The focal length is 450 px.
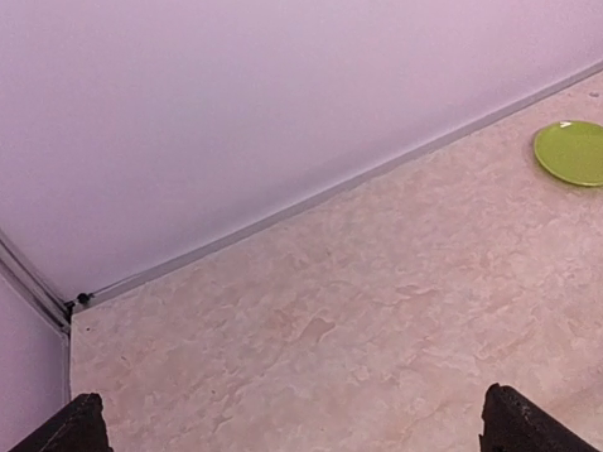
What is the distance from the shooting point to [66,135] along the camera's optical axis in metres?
0.485

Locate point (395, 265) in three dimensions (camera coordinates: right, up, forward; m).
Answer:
(0.113, -0.048, 0.529)

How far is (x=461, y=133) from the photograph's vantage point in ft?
2.214

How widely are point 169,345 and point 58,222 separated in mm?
226

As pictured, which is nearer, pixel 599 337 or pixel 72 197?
pixel 599 337

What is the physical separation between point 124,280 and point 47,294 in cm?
12.5

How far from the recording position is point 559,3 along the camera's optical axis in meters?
0.618

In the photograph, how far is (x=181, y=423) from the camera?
0.448m

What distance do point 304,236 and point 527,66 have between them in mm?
491

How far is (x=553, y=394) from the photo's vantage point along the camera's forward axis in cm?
36.3

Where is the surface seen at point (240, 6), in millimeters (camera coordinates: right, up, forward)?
(-71, 254, 473)

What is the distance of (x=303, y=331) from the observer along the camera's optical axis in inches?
19.60

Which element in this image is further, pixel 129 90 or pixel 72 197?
pixel 72 197

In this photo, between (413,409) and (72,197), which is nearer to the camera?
(413,409)

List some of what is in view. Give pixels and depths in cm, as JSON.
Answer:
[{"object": "green plate", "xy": [580, 153], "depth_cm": 56.1}]

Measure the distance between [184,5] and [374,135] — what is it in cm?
33.1

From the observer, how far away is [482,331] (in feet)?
1.426

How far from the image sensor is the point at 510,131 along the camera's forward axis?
645mm
